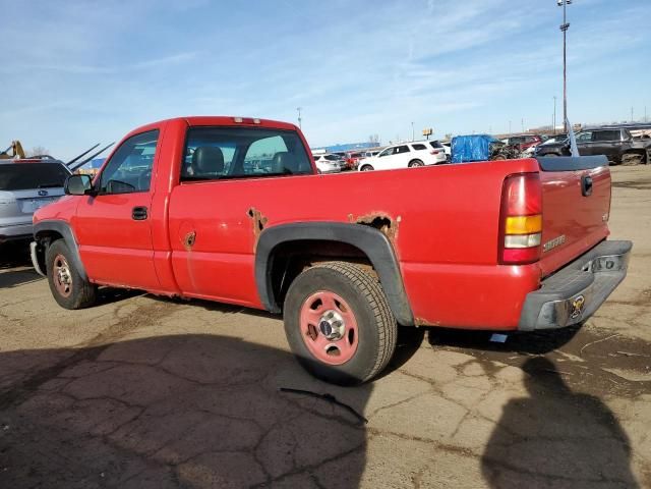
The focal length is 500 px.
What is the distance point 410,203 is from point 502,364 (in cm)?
154

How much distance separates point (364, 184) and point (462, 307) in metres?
0.88

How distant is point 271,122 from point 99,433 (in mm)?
3230

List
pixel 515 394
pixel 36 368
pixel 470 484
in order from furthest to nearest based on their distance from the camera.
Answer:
pixel 36 368
pixel 515 394
pixel 470 484

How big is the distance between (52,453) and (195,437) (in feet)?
2.49

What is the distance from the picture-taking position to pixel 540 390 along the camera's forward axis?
10.1 feet

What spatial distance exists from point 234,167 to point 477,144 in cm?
2576

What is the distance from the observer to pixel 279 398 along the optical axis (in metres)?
3.18

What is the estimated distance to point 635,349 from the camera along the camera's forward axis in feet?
11.7

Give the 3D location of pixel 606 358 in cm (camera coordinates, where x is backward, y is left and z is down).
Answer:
(-347, -196, 79)

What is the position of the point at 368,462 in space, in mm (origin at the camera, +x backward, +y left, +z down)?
(-2477, -215, 1082)

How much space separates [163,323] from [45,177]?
5126mm

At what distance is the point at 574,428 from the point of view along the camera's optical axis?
8.70 ft

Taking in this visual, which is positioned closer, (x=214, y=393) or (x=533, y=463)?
(x=533, y=463)

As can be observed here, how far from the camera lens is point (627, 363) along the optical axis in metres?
3.37

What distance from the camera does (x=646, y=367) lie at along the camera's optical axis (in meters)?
3.29

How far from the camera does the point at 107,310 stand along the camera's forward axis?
5.41 metres

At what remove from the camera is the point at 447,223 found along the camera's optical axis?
8.58 ft

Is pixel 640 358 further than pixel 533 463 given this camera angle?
Yes

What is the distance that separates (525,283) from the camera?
2516mm

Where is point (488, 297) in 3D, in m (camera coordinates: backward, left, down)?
(-2.60, -0.85, 0.28)

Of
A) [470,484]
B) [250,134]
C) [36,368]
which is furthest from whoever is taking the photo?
[250,134]

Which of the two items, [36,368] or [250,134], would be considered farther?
[250,134]
